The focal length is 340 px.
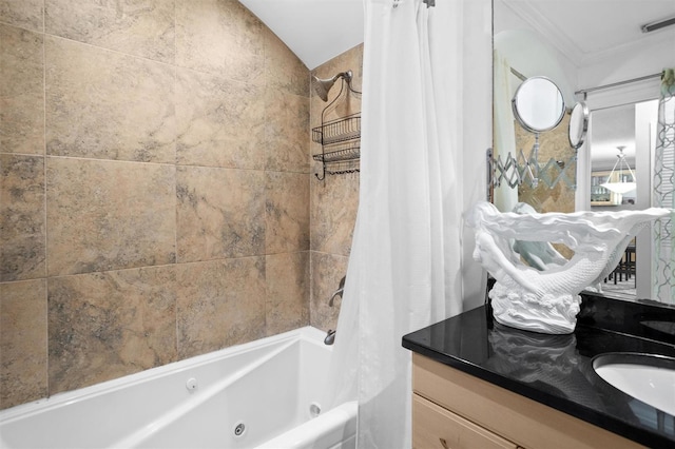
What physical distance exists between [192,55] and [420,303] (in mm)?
1578

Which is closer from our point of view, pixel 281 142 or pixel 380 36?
pixel 380 36

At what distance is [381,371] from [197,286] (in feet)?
3.50

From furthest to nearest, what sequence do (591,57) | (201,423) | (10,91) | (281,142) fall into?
(281,142)
(201,423)
(10,91)
(591,57)

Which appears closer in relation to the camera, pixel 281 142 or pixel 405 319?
pixel 405 319

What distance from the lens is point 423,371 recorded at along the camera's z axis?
0.84 meters

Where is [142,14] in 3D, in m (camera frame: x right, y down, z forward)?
(-0.88, -0.95, 1.52)

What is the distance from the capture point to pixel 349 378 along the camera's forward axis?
127 cm

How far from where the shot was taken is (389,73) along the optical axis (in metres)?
1.13

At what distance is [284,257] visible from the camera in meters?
2.05

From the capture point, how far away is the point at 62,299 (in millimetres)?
1371

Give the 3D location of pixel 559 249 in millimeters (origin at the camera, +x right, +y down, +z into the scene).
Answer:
(701, 78, 1063)

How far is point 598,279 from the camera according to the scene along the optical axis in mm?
956

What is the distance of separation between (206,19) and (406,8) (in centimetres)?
111

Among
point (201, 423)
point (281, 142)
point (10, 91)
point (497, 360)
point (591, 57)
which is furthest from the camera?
point (281, 142)

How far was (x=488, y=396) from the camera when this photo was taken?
71 cm

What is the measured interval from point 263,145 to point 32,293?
1220mm

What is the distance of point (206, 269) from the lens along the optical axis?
174 cm

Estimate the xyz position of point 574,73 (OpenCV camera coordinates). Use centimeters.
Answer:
(72, -46, 102)

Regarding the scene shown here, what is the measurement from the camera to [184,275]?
168 cm

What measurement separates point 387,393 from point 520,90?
1126mm

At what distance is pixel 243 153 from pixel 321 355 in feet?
4.01

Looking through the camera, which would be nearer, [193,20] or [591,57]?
[591,57]
